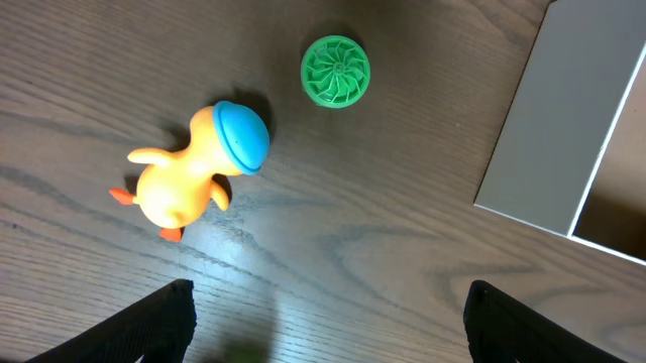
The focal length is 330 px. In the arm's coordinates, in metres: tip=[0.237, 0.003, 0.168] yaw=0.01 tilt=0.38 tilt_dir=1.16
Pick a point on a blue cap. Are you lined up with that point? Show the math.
Blue cap: pixel (243, 134)
Where the gripper would land: (289, 198)
Offset right in the image ≈ -0.031 m
Offset up in the image ≈ 0.051 m
Image right, in the arm's axes = (cos(yaw), sin(yaw)) = (cos(0.01), sin(0.01)) = (1.000, 0.010)
Image up, in the arm's axes = (-sin(yaw), cos(yaw)) = (-0.010, 1.000)
Move = offset right × image right + offset up × image up = -0.031 × (1.000, 0.010) + 0.051 × (-0.010, 1.000) = (-0.032, 0.051) m
Goal = tip + move = (0.237, 0.003) + (-0.032, 0.051) = (0.205, 0.054) m
Length of the move = √((-0.032)² + 0.051²) = 0.060 m
Lined up (within 0.02 m)? 0.060 ≥ 0.02, so no
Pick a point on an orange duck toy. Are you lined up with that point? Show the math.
Orange duck toy: pixel (227, 150)
Where the gripper would land: (289, 198)
Offset right in the image ≈ -0.042 m
Offset up in the image ≈ 0.040 m
Image right, in the arm's axes = (cos(yaw), sin(yaw)) = (cos(0.01), sin(0.01)) = (1.000, 0.010)
Image up, in the arm's axes = (-sin(yaw), cos(yaw)) = (-0.010, 1.000)
Move = offset right × image right + offset up × image up = -0.042 × (1.000, 0.010) + 0.040 × (-0.010, 1.000) = (-0.042, 0.040) m
Goal = tip + move = (0.237, 0.003) + (-0.042, 0.040) = (0.195, 0.043) m
Length of the move = √((-0.042)² + 0.040²) = 0.058 m
Lined up (within 0.02 m)? 0.058 ≥ 0.02, so no
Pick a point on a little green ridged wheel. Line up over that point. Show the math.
Little green ridged wheel: pixel (335, 66)
Where the gripper would land: (289, 198)
Offset right in the image ≈ 0.032 m
Offset up in the image ≈ 0.101 m
Image right, in the arm's axes = (cos(yaw), sin(yaw)) = (cos(0.01), sin(0.01)) = (1.000, 0.010)
Image up, in the arm's axes = (-sin(yaw), cos(yaw)) = (-0.010, 1.000)
Move = offset right × image right + offset up × image up = 0.032 × (1.000, 0.010) + 0.101 × (-0.010, 1.000) = (0.031, 0.101) m
Goal = tip + move = (0.237, 0.003) + (0.031, 0.101) = (0.268, 0.104) m
Length of the move = √(0.031² + 0.101²) = 0.106 m
Lined up to begin with (within 0.02 m)? 0.106 ≥ 0.02, so no
